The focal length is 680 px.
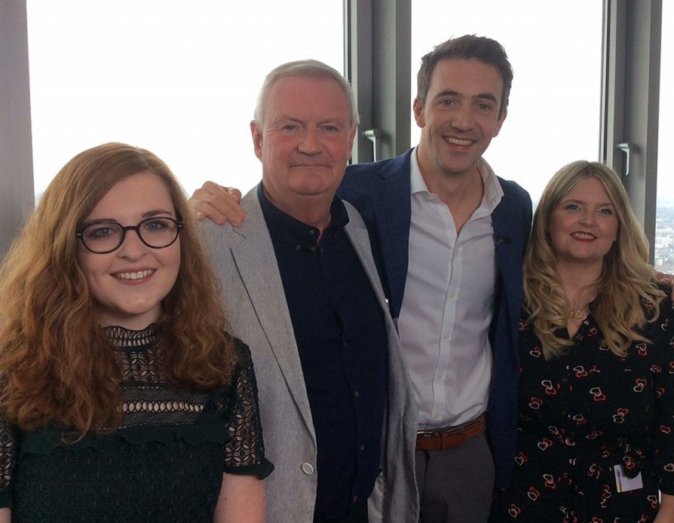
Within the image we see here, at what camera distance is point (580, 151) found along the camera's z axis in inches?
143

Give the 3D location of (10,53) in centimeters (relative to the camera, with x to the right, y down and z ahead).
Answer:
(-100, -64, 207)

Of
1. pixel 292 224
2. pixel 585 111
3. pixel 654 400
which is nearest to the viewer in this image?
pixel 292 224

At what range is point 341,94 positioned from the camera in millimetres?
1821

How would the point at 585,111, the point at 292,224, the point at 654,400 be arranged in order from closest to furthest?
the point at 292,224, the point at 654,400, the point at 585,111

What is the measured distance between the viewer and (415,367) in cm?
216

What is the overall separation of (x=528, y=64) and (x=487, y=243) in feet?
5.08

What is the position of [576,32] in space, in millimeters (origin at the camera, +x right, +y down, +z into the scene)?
(1246, -1191, 3559)

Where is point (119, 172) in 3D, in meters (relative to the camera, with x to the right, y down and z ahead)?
(-0.41, -0.17, 1.29)

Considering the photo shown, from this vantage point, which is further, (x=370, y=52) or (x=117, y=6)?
(x=370, y=52)

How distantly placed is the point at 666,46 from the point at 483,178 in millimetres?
2080

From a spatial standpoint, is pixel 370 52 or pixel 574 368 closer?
pixel 574 368

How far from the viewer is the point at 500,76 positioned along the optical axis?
2196 mm

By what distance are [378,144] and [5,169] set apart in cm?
152

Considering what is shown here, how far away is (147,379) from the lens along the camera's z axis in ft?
4.36

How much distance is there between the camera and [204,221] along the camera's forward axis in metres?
1.74

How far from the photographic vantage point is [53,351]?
1.25 meters

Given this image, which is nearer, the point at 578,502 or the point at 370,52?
the point at 578,502

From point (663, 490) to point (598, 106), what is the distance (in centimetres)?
224

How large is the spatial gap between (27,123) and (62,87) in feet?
0.72

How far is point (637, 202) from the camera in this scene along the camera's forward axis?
3.69m

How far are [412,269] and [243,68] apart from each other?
111 centimetres

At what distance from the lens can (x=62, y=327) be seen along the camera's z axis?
1.26 meters
